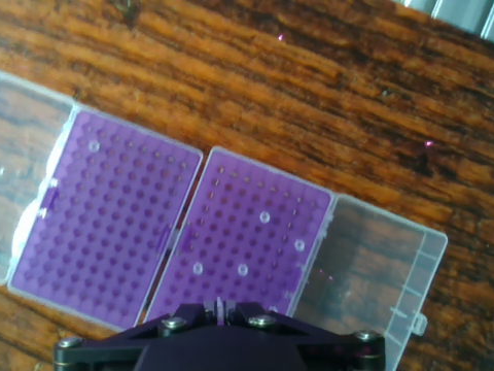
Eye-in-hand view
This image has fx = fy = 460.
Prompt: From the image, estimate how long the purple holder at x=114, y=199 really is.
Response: approximately 11.8 cm

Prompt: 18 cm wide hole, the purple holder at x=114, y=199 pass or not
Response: yes

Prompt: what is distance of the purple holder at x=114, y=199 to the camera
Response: approximately 28.4 cm

